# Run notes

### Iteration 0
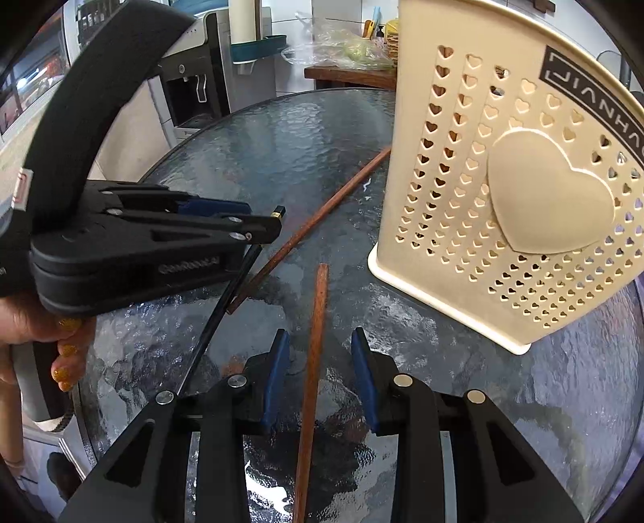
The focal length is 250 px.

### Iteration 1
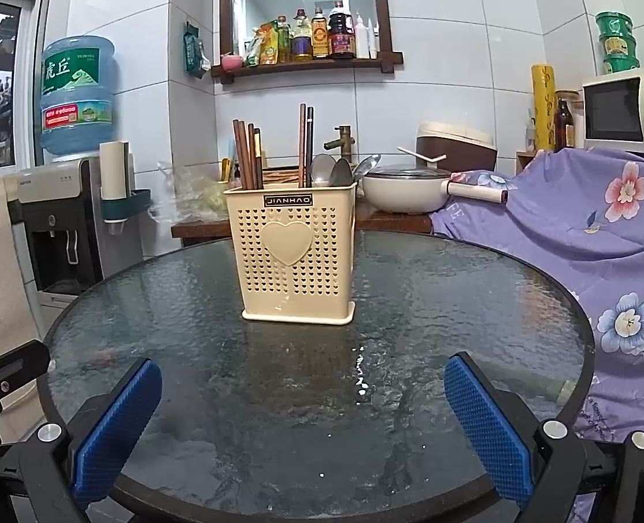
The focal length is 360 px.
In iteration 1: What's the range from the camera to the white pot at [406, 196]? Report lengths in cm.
97.6 cm
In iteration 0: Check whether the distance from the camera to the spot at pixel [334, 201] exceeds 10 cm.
yes
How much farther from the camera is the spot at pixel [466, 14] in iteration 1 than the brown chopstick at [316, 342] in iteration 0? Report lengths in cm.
101.7 cm
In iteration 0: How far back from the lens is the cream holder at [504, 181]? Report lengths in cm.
6.5 cm
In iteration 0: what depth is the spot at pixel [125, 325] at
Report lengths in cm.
13.8 cm
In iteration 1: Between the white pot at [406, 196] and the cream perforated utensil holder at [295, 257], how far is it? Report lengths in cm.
67.4 cm
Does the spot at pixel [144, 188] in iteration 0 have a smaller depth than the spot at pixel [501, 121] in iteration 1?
yes
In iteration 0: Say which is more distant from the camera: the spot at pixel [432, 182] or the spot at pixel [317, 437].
the spot at pixel [317, 437]
